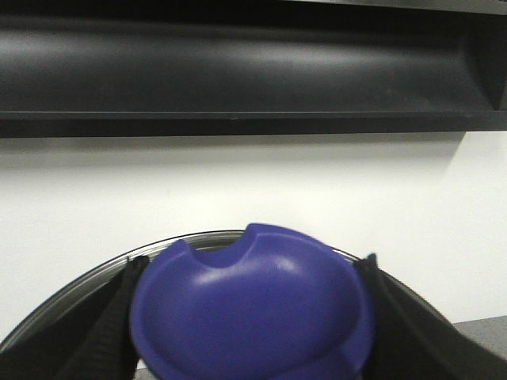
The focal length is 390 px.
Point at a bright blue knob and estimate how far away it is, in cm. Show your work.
Pixel: (272, 306)
Endpoints: (133, 302), (370, 302)
Span in pixels = 370 - 133 = 237 px
Real span ≈ 5.5 cm
Distance from the camera = focal length * real span / span in pixels = 390 * 5.5 / 237 = 9.1 cm
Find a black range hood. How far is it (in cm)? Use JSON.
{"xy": [230, 67], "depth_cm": 37.9}
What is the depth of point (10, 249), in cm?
40.5
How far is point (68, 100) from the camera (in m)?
0.34
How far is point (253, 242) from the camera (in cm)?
10.4
